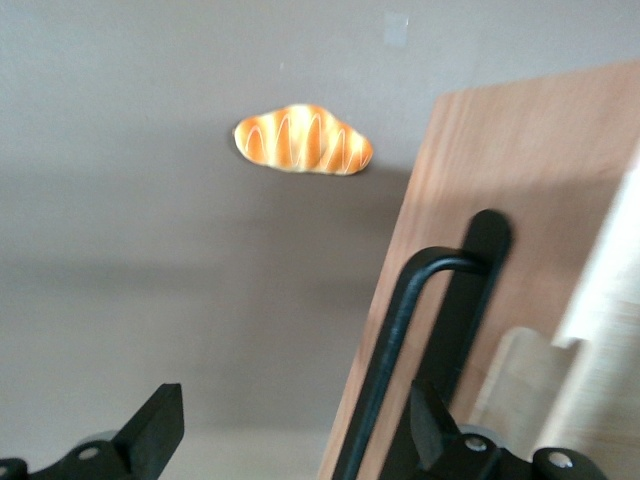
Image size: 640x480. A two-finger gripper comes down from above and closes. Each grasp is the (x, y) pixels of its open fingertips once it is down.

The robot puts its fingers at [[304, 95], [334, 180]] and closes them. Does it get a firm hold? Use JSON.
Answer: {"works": true}

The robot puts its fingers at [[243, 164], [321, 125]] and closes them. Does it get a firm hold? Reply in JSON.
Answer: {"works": false, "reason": "finger_hits_object"}

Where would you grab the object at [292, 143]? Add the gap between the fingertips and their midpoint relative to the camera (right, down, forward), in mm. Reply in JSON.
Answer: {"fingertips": [[301, 181], [308, 94]], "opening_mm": 83, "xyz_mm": [-18, -105, 381]}

